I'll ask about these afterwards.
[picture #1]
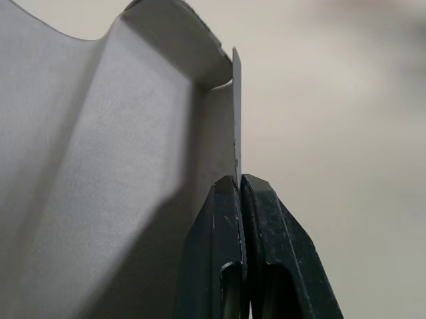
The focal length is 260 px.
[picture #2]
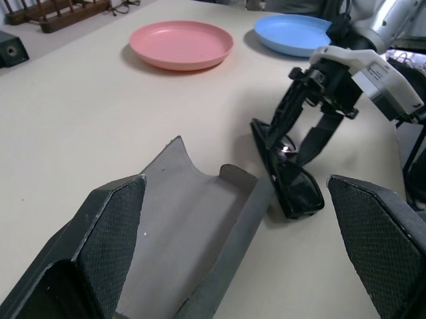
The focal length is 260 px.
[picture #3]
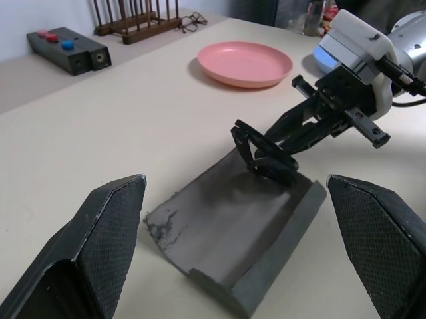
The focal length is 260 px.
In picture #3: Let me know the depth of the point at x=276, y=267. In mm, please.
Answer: 214 millimeters
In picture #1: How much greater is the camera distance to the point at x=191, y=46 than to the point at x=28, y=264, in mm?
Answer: 62 millimeters
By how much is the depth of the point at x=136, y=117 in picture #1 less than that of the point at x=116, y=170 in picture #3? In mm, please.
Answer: 185 millimeters
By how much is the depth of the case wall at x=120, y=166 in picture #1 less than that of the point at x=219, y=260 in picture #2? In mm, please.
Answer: 97 millimeters
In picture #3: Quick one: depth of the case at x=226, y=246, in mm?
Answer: 234 millimeters
